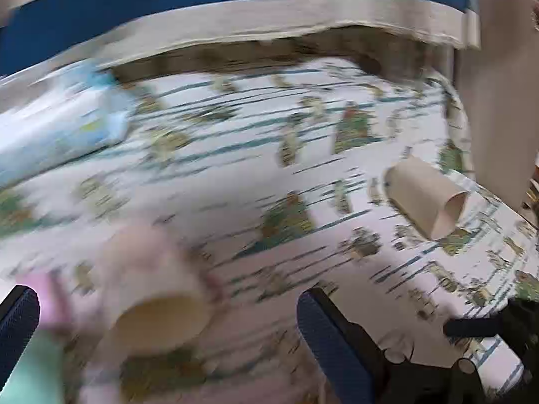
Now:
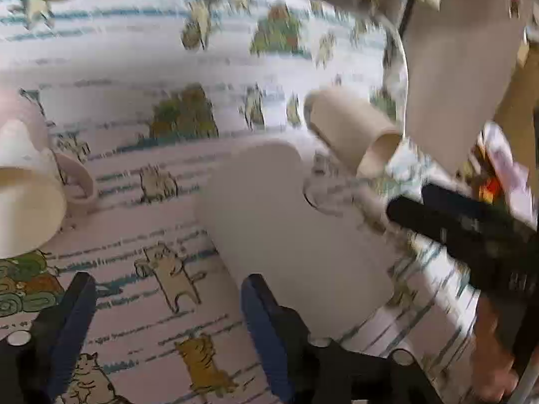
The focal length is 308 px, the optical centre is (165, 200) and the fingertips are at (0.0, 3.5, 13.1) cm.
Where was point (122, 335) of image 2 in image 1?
[253, 402]
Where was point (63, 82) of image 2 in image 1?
[190, 209]
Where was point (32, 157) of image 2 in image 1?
[182, 281]
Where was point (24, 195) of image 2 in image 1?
[178, 309]
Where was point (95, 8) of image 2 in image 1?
[209, 149]
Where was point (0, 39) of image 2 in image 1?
[137, 183]
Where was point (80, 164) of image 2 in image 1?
[211, 272]
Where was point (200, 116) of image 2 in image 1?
[299, 215]
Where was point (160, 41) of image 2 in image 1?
[262, 165]
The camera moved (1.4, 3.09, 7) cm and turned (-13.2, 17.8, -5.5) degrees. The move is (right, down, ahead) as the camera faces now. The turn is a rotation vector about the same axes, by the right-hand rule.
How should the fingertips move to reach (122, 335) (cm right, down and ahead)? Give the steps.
Match in image 1: (253, 402)
Lens distortion: too large to triangulate
Estimated depth ~ 16.5 cm
Right of the camera ~ -2.5 cm
Down from the camera ~ 7.9 cm
From the fingertips = (right, down, depth) - fingertips = (-2.5, 7.9, 16.5) - (0.0, 3.5, 13.1) = (-2.5, 4.4, 3.4) cm
Between the fingers? no
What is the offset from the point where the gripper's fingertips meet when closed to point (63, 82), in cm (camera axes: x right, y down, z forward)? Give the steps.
Match in image 1: (190, 209)
Lens distortion: too large to triangulate
Estimated depth ~ 21.9 cm
Right of the camera ~ -8.0 cm
Down from the camera ~ -9.2 cm
From the fingertips = (right, down, depth) - fingertips = (-8.0, -9.2, 21.9) - (0.0, 3.5, 13.1) = (-8.0, -12.7, 8.8) cm
Between the fingers? no
